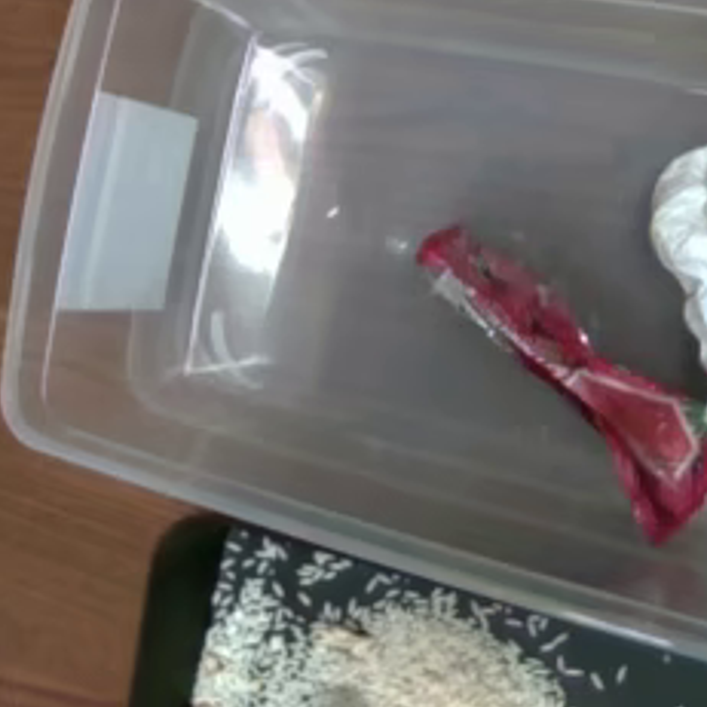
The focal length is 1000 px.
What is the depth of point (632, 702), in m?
0.38
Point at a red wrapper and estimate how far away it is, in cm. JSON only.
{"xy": [647, 420], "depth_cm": 35.1}
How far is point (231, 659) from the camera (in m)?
0.43
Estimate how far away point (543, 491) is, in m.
0.39
